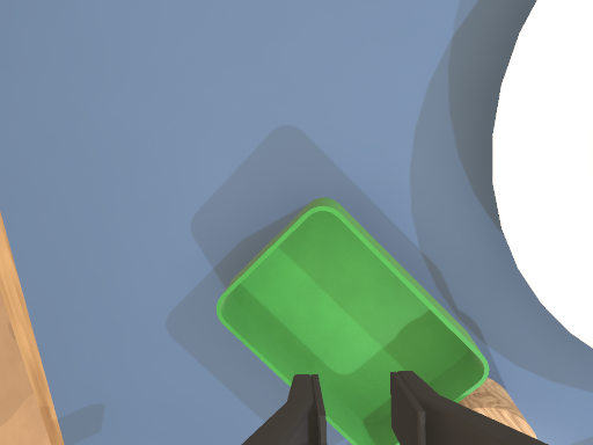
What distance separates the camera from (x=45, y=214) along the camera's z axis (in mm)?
241

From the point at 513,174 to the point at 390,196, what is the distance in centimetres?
6.1

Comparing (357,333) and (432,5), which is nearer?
(432,5)

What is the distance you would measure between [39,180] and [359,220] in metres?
0.192

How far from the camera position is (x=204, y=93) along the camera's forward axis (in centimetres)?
21.7

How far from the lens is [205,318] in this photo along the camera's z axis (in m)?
0.246

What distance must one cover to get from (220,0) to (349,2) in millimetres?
67

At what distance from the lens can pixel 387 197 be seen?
0.723 ft

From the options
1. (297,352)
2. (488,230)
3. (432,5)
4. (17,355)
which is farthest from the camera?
(17,355)

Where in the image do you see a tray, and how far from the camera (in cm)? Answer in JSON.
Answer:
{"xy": [346, 321], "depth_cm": 23.5}

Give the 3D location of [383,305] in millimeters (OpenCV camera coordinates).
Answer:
(51, 48, 231)

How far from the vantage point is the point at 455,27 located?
0.199 meters

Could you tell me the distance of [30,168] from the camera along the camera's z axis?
0.773 ft

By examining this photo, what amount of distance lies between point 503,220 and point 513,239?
0.011 meters

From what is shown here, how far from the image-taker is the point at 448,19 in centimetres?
19.8

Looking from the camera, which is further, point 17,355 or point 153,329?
point 17,355

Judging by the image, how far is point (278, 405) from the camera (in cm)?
25.5

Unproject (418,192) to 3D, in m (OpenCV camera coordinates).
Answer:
(0.068, -0.016, 0.218)
